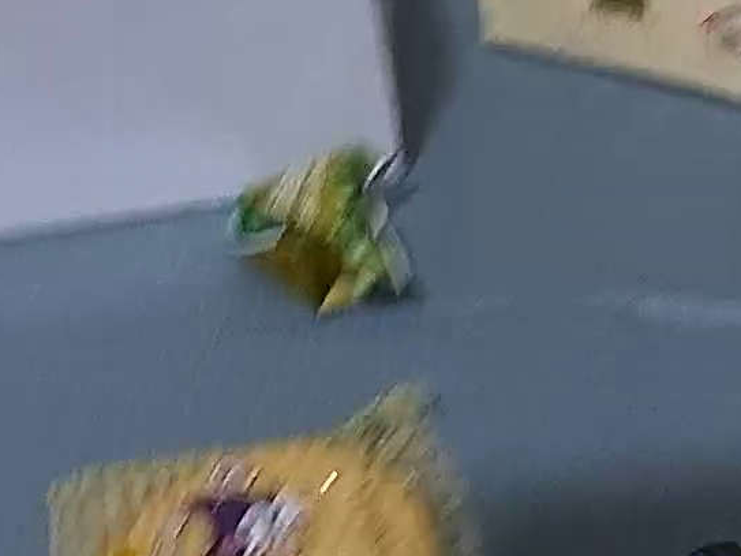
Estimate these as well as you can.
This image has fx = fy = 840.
Prompt: Point to a desk.
Response: 674,403

